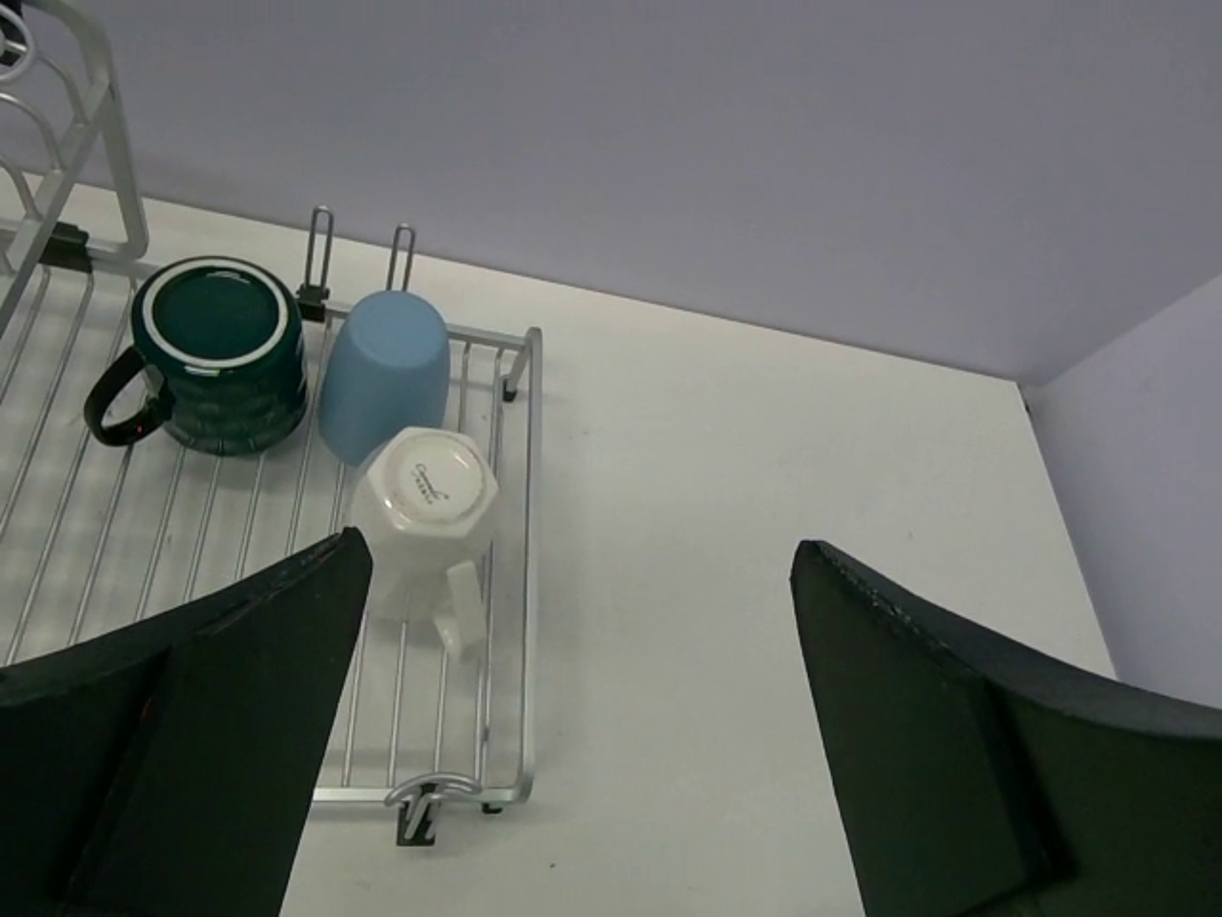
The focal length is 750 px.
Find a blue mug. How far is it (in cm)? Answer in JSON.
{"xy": [388, 371], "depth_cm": 39.4}
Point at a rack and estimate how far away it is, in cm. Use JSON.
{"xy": [117, 535], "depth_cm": 44.6}
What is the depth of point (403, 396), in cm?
40.9
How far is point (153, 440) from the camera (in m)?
0.478
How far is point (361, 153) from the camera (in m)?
0.530
